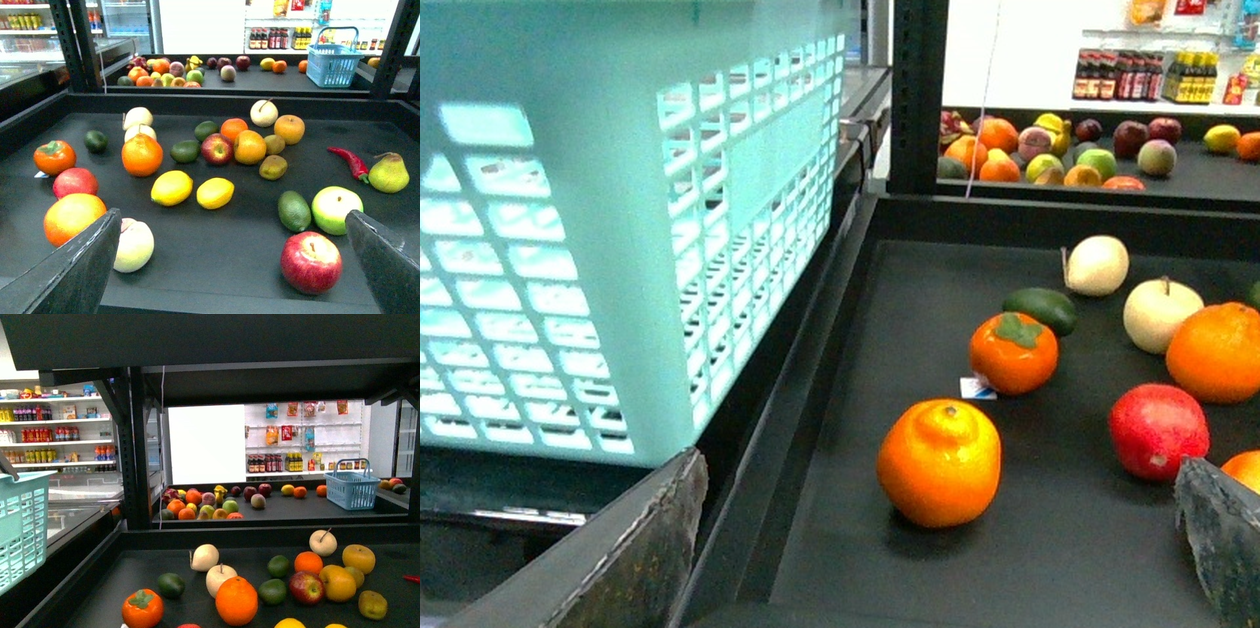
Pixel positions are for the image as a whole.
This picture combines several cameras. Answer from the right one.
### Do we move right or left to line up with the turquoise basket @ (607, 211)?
The turquoise basket @ (607, 211)? left.

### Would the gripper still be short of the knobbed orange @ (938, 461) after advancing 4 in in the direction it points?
Yes.

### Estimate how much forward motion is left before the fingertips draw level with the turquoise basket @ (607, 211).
11.7 cm from the fingertips.

